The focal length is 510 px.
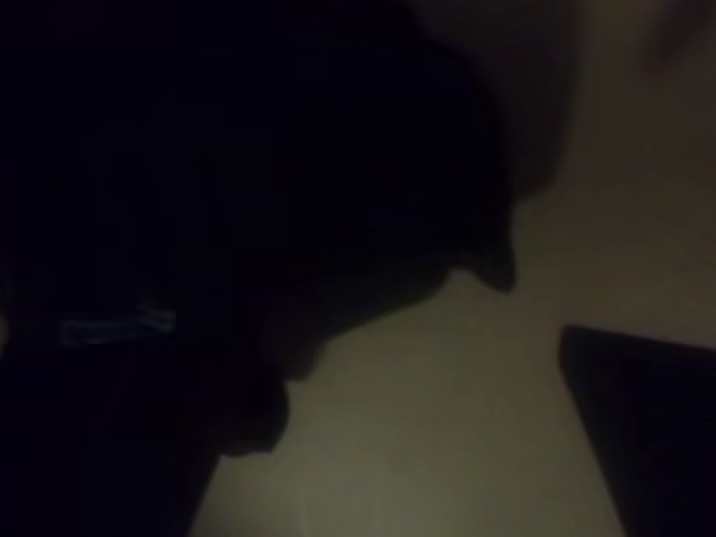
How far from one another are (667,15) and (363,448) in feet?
0.668

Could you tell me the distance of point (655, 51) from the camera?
127 millimetres

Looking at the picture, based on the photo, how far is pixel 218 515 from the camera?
27.1 cm

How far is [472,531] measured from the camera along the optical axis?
0.212 metres

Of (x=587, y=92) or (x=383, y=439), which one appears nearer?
(x=587, y=92)

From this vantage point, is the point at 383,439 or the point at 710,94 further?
the point at 383,439

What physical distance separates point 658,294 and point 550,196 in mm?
52

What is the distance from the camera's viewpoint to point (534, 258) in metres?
0.163

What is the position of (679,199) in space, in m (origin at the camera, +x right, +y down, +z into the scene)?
(0.103, -0.020, 0.139)

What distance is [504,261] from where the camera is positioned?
166 millimetres

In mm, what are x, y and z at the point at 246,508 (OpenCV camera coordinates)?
(-64, 134, 258)

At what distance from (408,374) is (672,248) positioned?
10.7 cm

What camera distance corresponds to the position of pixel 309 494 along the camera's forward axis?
0.774 ft

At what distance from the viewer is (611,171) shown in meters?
0.145

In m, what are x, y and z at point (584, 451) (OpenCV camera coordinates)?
(0.087, 0.076, 0.180)

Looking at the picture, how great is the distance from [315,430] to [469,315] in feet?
0.300

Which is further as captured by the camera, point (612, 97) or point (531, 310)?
point (531, 310)

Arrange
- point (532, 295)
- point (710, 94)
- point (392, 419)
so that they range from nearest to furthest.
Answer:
point (710, 94) → point (532, 295) → point (392, 419)

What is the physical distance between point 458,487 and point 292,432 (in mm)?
77

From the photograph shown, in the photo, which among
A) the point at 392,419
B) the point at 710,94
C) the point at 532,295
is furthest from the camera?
the point at 392,419

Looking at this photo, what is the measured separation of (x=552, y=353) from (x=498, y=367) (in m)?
0.020

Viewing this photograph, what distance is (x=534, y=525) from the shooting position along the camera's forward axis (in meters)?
0.200

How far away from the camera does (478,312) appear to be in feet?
0.576
